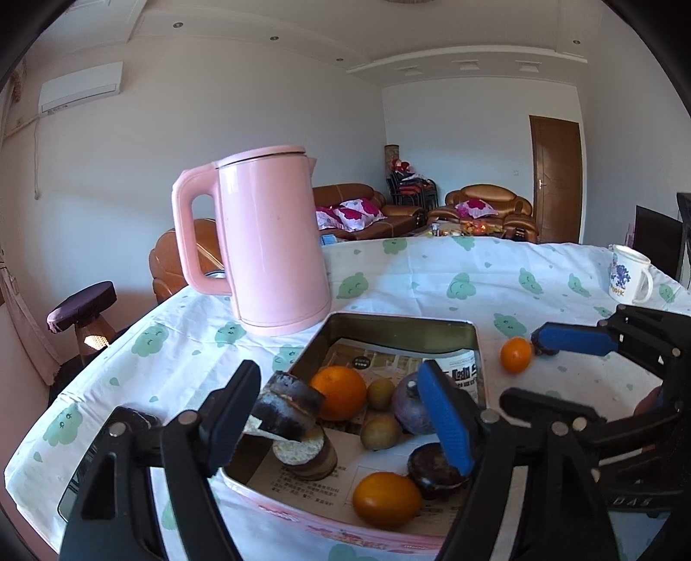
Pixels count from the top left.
Need the farther of the surface at 270,108 and the pink outer wall near 317,517 from the camera.
the surface at 270,108

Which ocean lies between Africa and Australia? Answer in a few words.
The Indian Ocean

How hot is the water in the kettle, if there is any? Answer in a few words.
Can't tell from a photo.

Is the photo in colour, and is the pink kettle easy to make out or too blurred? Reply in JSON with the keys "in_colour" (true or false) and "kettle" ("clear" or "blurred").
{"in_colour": true, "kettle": "clear"}

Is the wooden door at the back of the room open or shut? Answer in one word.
Shut

